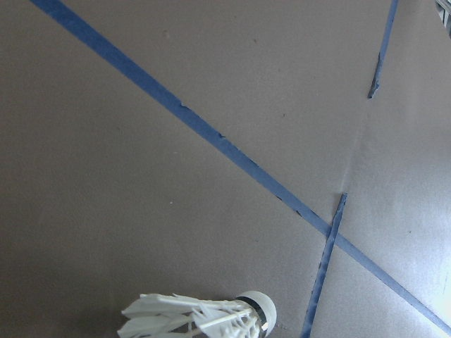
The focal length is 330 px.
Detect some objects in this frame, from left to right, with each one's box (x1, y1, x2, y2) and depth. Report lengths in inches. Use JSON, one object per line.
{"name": "blue tape strip", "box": [30, 0, 451, 333], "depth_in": 7.2}
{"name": "blue tape strip", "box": [300, 194, 347, 338], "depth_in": 10.5}
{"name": "blue tape strip", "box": [368, 0, 398, 99], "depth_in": 13.7}

